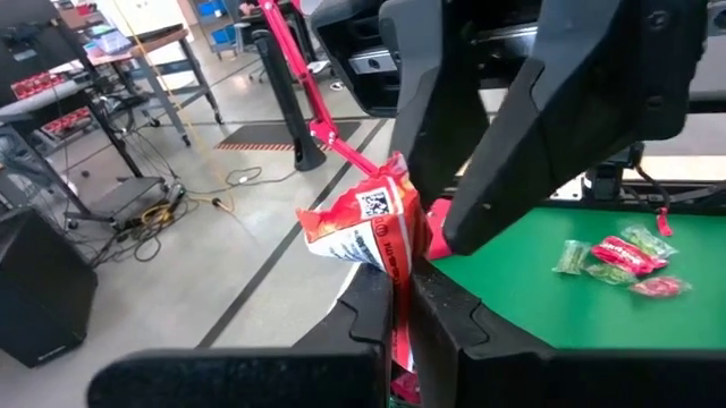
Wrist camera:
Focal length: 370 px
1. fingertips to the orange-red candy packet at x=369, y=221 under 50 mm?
yes
